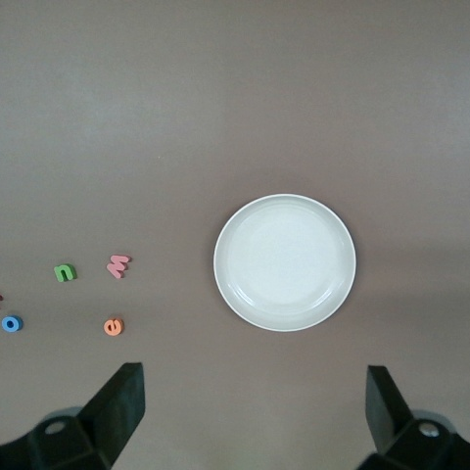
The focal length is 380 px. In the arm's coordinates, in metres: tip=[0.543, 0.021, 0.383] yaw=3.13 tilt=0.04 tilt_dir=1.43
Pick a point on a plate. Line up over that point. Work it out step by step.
Plate: at (284, 255)
Where the gripper would land: (274, 235)
Offset right in the picture ≈ 0.013 m
Offset up in the picture ≈ -0.029 m
Picture right, in the arm's axes = (cos(yaw), sin(yaw)) = (cos(3.13), sin(3.13)) = (-1.000, 0.012)
Picture up, in the arm's axes = (-sin(yaw), cos(yaw)) = (-0.012, -1.000)
Move = offset right × picture right + offset up × picture up = 0.013 × (-1.000, 0.012) + (-0.029) × (-0.012, -1.000) = (-0.013, 0.029) m
Goal = tip + move = (0.543, 0.021) + (-0.013, 0.029) = (0.530, 0.050) m
Length of the move = √((-0.013)² + 0.029²) = 0.032 m
Lined up to begin with (within 0.02 m)? 0.032 ≥ 0.02, so no
